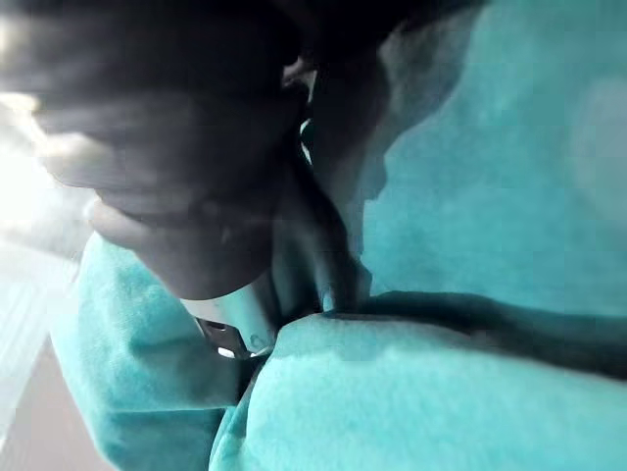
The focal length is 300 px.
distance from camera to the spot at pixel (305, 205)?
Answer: Around 2.9 in
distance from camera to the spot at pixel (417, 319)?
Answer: Around 2.6 in
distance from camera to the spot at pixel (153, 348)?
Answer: Around 3.5 in
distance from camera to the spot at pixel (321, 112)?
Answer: Around 2.7 in
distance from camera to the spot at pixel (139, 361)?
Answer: Around 3.5 in
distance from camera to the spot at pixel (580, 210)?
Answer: Around 1.7 in
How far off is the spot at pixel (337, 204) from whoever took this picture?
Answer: Around 2.9 in
